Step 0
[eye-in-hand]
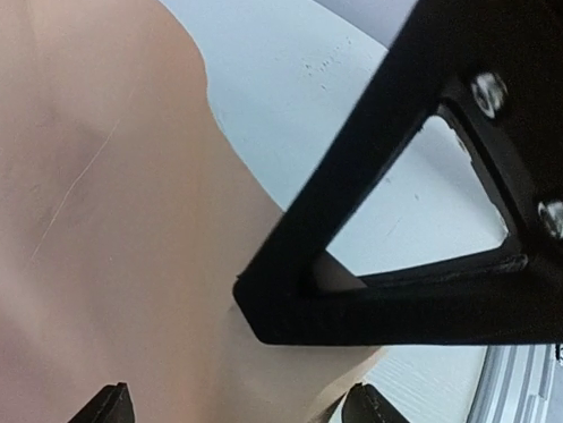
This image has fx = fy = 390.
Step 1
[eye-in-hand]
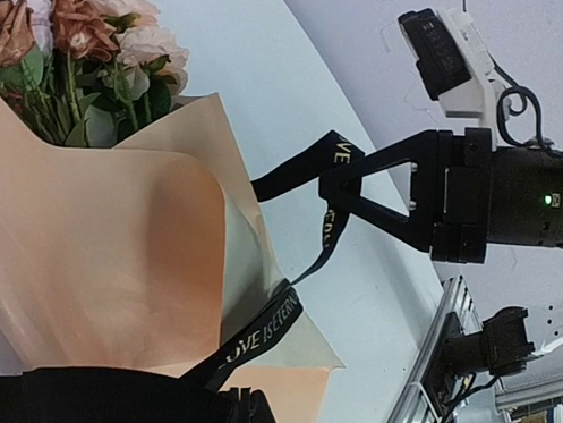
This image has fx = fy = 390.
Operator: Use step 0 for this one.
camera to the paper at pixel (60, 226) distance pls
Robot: Estimated at 22.7 centimeters.
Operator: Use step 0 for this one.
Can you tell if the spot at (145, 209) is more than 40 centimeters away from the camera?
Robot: No
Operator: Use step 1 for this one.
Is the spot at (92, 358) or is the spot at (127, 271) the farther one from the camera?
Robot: The spot at (127, 271), it's more distant.
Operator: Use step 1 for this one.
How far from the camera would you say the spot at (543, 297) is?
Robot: It's 59.8 centimeters away.
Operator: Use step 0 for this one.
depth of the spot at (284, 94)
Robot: Roughly 36.7 centimeters from the viewpoint.
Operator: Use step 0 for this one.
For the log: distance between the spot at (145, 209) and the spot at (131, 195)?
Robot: Best guess: 1.5 centimeters.
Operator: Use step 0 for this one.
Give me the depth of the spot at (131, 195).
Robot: It's roughly 25.8 centimeters from the lens.
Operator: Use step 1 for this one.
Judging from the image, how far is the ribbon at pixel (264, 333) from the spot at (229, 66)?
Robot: Roughly 33.7 centimeters.
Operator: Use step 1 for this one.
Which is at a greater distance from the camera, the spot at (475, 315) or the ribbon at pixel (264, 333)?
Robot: The spot at (475, 315) is deeper.
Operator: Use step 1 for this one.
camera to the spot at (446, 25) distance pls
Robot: Somewhere near 19.4 centimeters.
